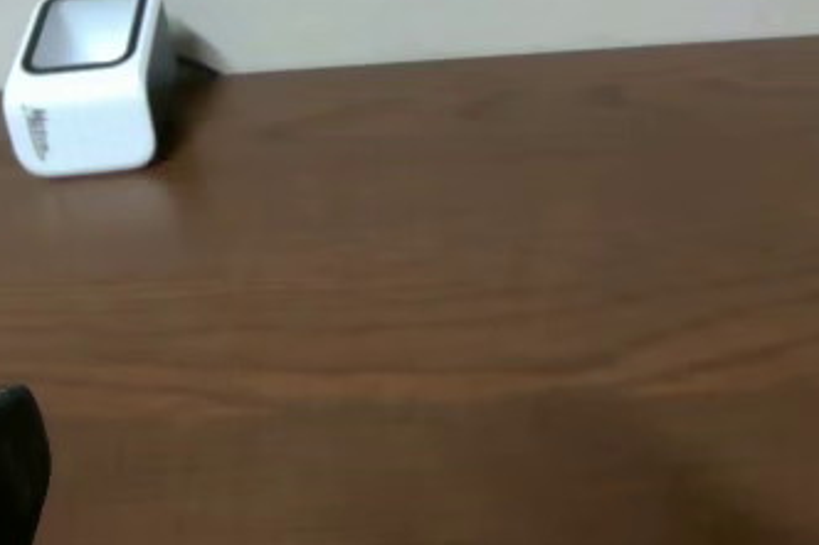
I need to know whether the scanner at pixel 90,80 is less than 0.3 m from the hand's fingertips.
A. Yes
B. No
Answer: B
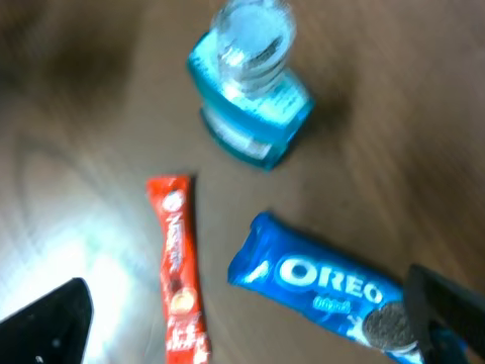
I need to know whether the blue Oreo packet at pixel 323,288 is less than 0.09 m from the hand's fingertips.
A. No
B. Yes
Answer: A
